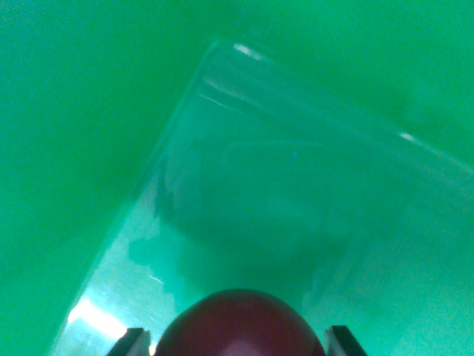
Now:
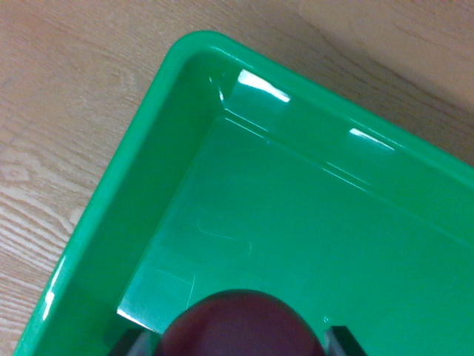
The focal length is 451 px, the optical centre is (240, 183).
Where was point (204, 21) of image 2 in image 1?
out of view
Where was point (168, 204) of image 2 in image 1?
[107, 230]
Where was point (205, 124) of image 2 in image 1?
[187, 53]
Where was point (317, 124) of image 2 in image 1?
out of view
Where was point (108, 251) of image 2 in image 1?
out of view
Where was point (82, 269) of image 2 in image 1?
out of view
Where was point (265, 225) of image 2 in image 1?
[315, 276]
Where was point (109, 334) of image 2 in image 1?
out of view
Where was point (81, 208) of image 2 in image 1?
out of view
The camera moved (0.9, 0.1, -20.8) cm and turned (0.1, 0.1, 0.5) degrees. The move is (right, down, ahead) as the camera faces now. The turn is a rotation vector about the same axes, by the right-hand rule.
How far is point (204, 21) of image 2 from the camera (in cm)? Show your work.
In image 1: out of view, so can't triangulate
Depth by eye ≈ 38.8 cm
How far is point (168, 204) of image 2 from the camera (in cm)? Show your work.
In image 1: (107, 230)
Lens distortion: small
Without the rotation = (107, 230) rotated by (-0.1, -0.1, -0.5) degrees = (107, 232)
Disparity in x = 107 - 168 = -61 px
Pixels from centre = 107 - 240 = -133 px
Depth = (focal length * move right - pixels from centre * move ahead) / disparity = (451 * 0.9 - (-133) * (-20.8)) / (-61) = (405.9 - 2766.4) / (-61) = -2360.5 / (-61) = 38.7 cm
